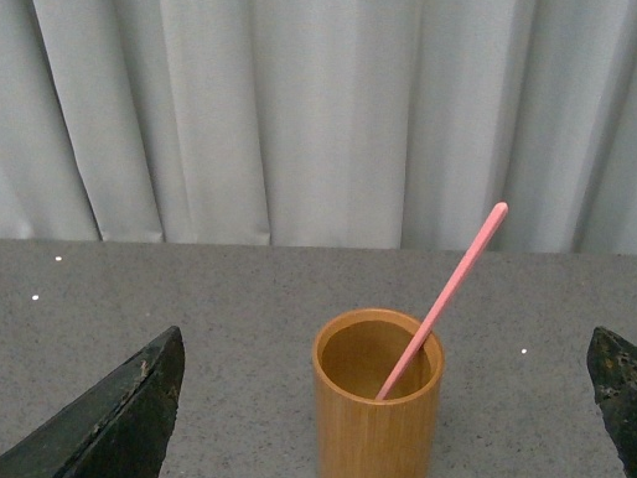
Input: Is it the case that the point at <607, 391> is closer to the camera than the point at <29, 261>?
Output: yes
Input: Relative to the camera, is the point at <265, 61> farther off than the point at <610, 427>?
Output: yes
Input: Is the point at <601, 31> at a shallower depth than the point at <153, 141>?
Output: yes
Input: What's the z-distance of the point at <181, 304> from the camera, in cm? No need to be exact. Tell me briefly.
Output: Roughly 55 cm.
